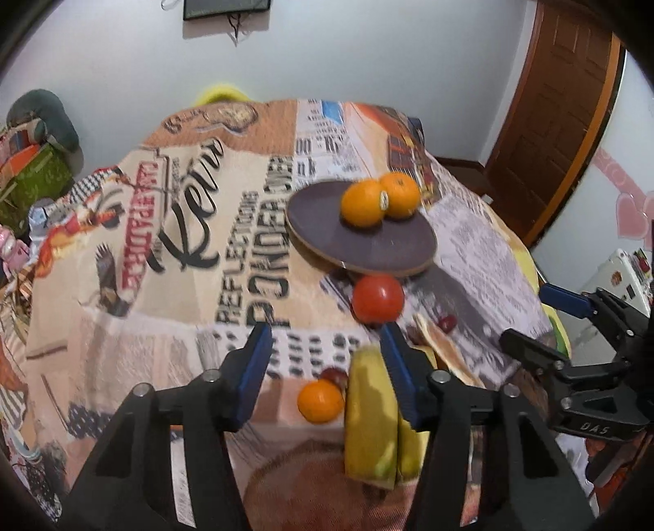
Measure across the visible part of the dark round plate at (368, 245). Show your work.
Physical size ≈ 18.9 cm
Opposite edges: (290, 198), (432, 264)
Apparent size = sqrt((432 - 290)^2 + (264 - 198)^2) = 157 px
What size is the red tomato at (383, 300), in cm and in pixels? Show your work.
Physical size ≈ 4.8 cm
Opposite edges: (350, 300), (404, 300)
Apparent size = 404 - 350 = 54 px
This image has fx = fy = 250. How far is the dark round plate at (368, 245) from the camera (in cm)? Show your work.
Depth = focal length * physical size / apparent size = 250 * 18.9 / 157 = 30.1 cm
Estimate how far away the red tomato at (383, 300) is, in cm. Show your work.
Depth = focal length * physical size / apparent size = 250 * 4.8 / 54 = 22.2 cm
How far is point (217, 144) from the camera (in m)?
0.370
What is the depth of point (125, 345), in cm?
16.0
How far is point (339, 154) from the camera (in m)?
0.442
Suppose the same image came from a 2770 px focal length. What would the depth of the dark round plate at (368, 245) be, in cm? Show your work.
Depth = focal length * physical size / apparent size = 2770 * 18.9 / 157 = 333.5 cm
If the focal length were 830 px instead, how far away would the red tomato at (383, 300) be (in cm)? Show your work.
Depth = focal length * physical size / apparent size = 830 * 4.8 / 54 = 73.8 cm
